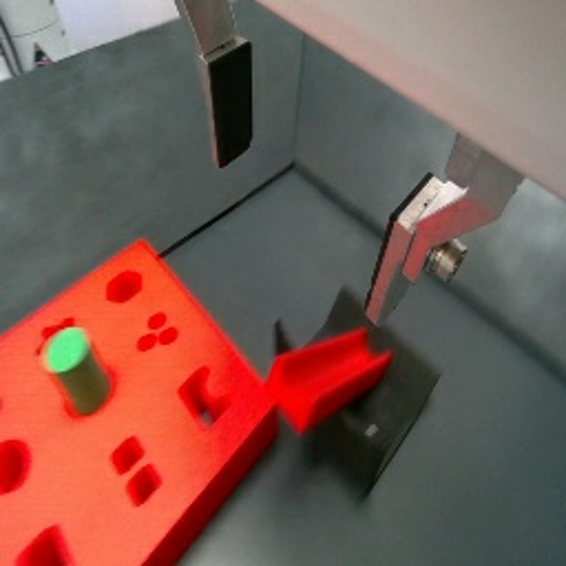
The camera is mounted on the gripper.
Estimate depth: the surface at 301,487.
approx. 12.1 inches

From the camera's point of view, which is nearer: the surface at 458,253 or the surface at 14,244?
the surface at 458,253

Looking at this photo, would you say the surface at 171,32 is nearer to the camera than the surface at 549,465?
nope

